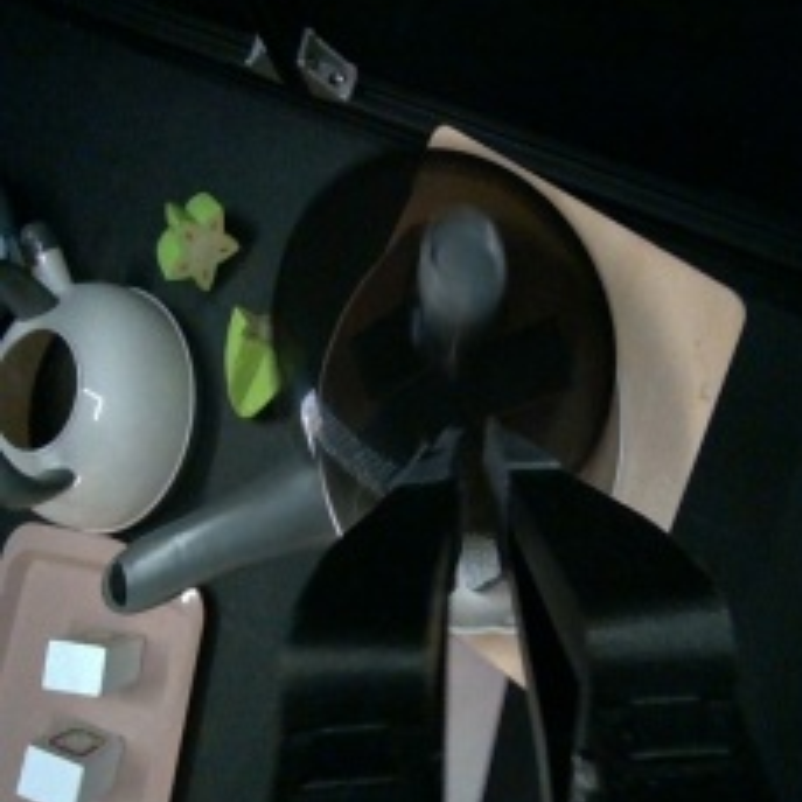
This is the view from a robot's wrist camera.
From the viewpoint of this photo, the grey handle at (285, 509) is 214 mm away.
